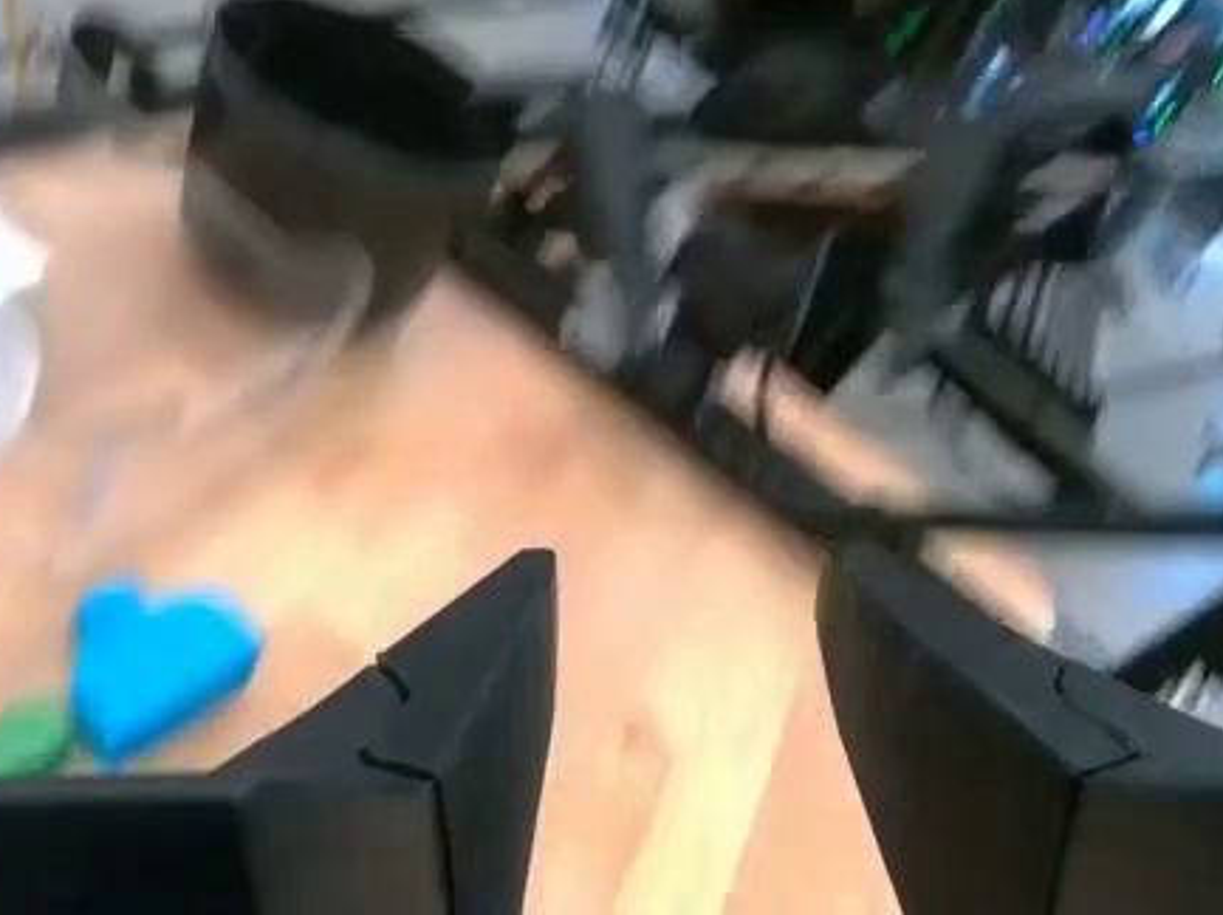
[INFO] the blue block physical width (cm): 5.7
